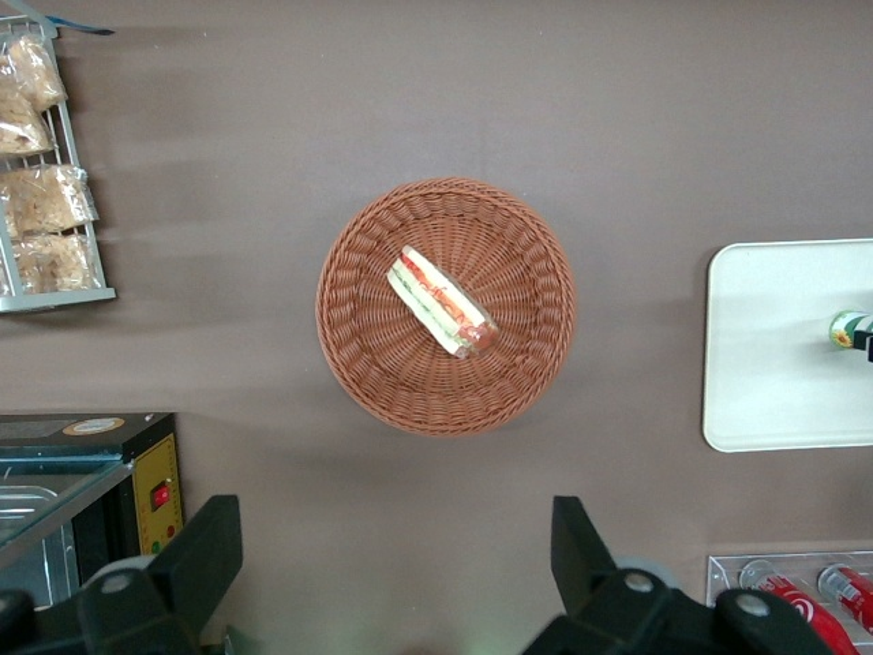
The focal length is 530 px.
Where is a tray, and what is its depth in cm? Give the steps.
Position in the image: (778, 355)
Endpoints: (787, 242), (787, 449)
Apparent size = 449 − 242 = 207 px
True size ≈ 25.6 cm
Distance from the camera = focal length × true size ÷ apparent size = 530 × 25.6 ÷ 207 = 65.5 cm
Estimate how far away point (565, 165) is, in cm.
60.2
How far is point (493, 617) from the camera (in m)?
0.682
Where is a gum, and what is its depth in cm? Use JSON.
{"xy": [849, 328], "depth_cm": 60.2}
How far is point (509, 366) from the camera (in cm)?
61.2
